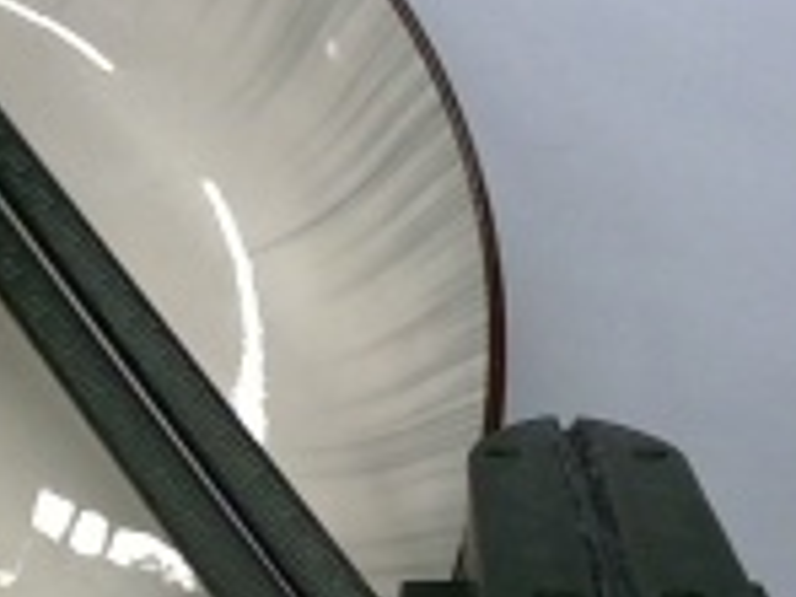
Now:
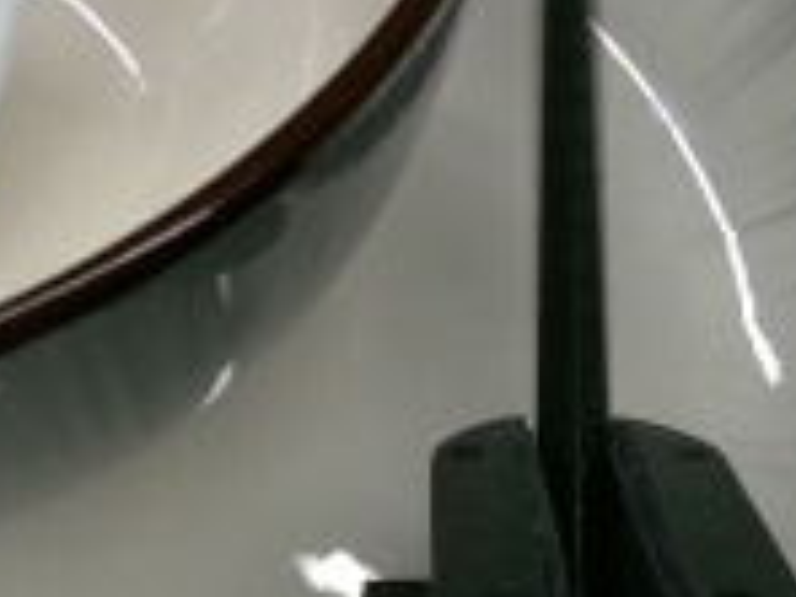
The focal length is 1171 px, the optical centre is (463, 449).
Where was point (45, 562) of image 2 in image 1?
out of view
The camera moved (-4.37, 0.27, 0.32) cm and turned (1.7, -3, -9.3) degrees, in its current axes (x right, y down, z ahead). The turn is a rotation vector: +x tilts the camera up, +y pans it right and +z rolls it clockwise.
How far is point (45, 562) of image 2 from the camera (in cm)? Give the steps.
Same point in image 1: out of view, so can't triangulate
Estimated depth ≈ 12.3 cm
